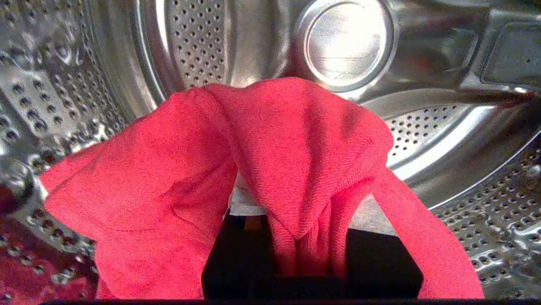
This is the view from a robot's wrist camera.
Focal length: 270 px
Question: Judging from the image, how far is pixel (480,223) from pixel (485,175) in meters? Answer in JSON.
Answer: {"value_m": 0.077}

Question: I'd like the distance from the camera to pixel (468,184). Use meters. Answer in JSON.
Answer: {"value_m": 0.392}

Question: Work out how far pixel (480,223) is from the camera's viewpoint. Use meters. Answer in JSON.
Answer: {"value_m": 0.345}

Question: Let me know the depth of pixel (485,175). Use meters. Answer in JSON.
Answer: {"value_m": 0.380}

